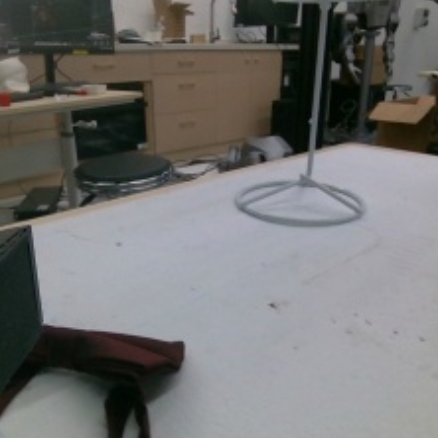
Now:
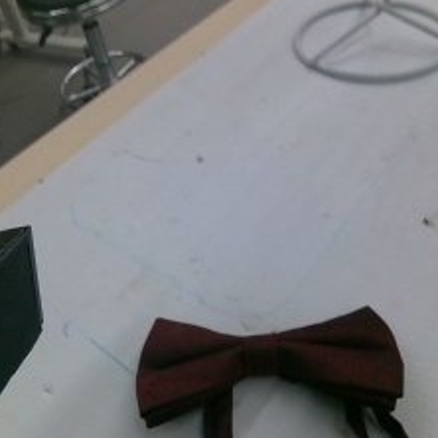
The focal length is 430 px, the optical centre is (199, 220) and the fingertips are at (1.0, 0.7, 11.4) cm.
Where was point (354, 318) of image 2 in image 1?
[161, 341]
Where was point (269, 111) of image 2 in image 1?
[191, 227]
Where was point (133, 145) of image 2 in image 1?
[75, 229]
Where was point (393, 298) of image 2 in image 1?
[211, 346]
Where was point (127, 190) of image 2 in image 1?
[50, 251]
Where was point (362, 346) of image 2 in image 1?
[152, 350]
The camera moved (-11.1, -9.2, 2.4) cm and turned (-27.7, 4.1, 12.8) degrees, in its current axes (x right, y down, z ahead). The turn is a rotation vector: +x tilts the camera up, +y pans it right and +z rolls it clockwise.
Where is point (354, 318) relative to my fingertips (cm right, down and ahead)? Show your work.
Same point in image 1: (161, 341)
Lens distortion: small
Without the rotation = (161, 341) rotated by (27.7, -4.1, -12.8) degrees = (135, 139)
Parallax in x = 135 - 354 = -219 px
Pixels from centre = 135 - 199 = -64 px
Depth = (focal length × move right - pixels from centre × move ahead) / parallax = (430 × (-11.1) - (-64) × 2.4) / (-219) = (-4773 - (-153.6)) / (-219) = -4619.4 / (-219) = 21.1 cm
Right of the camera = (x - centre x) × depth / focal length = (354 - 199) × 21.1 / 430 = 7.6 cm
Down from the camera = (y - centre y) × depth / focal length = (318 - 220) × 21.1 / 430 = 4.8 cm
From the fingertips = (right, down, depth) - fingertips = (7.6, 4.8, 21.1) - (1.0, 0.7, 11.4) = (6.6, 4.1, 9.7) cm
Would closing now pinch that exact spot? no
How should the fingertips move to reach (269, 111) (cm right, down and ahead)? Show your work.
Same point in image 1: (191, 227)
Lens distortion: small
Without the rotation = (191, 227) rotated by (27.7, -4.1, -12.8) degrees = (133, 10)
Parallax in x = 133 - 269 = -136 px
Pixels from centre = 133 - 199 = -66 px
Depth = (focal length × move right - pixels from centre × move ahead) / parallax = (430 × (-11.1) - (-66) × 2.4) / (-136) = (-4773 - (-158.4)) / (-136) = -4614.6 / (-136) = 33.9 cm
Right of the camera = (x - centre x) × depth / focal length = (269 - 199) × 33.9 / 430 = 5.5 cm
Down from the camera = (y - centre y) × depth / focal length = (111 - 220) × 33.9 / 430 = -8.6 cm
From the fingertips = (right, down, depth) - fingertips = (5.5, -8.6, 33.9) - (1.0, 0.7, 11.4) = (4.5, -9.3, 22.5) cm
Would closing now pinch that exact spot? no
